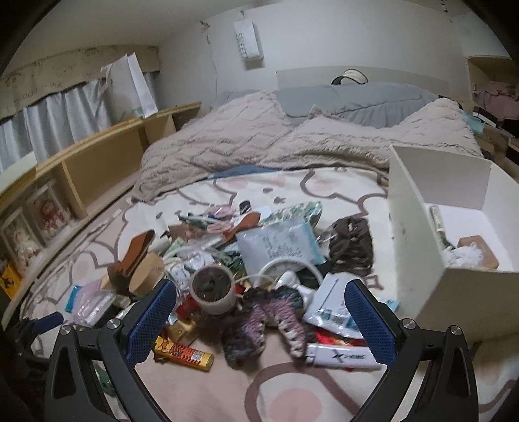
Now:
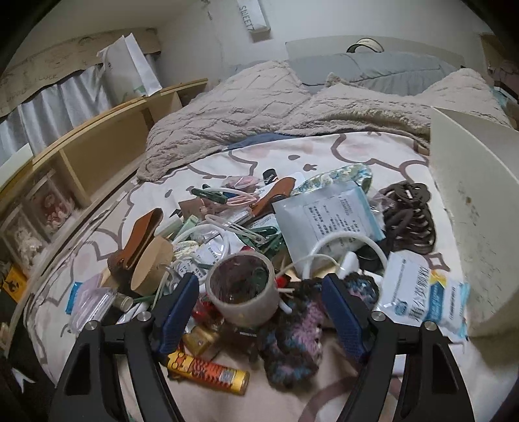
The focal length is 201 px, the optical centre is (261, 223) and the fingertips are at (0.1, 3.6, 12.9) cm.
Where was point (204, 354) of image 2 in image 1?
[182, 340]
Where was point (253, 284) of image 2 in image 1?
[219, 287]
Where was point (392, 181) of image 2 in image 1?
[345, 214]
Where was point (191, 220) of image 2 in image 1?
[178, 242]
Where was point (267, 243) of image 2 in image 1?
[232, 263]
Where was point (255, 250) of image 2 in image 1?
[223, 265]
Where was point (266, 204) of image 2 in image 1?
[235, 233]
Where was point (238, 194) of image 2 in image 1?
[216, 222]
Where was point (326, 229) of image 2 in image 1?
[273, 254]
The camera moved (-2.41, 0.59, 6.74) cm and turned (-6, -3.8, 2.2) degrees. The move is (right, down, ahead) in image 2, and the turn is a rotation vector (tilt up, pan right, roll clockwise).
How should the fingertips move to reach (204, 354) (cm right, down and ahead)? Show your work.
Match in image 1: (182, 340)
Lens distortion: too large to triangulate
Depth ≈ 13.5 cm
Right of the camera ≈ -4.7 cm
Down from the camera ≈ 10.8 cm
Offset = (right, down, depth) - fingertips = (-4.7, 10.8, 13.5) - (0.1, 3.6, 12.9) = (-4.8, 7.2, 0.6) cm
If I closed now, would that point be between the fingertips? no
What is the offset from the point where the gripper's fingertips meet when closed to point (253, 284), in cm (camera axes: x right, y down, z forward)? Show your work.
Match in image 1: (219, 287)
Lens distortion: too large to triangulate
Depth ≈ 12.9 cm
Right of the camera = (x - centre x) × depth / focal length = (253 - 261) × 12.9 / 201 = -0.5 cm
Down from the camera = (y - centre y) × depth / focal length = (284 - 223) × 12.9 / 201 = 3.9 cm
Offset = (right, down, depth) - fingertips = (-0.5, 3.9, 12.9) - (0.1, 3.6, 12.9) = (-0.6, 0.3, 0.0) cm
If I closed now, would that point be between the fingertips? yes
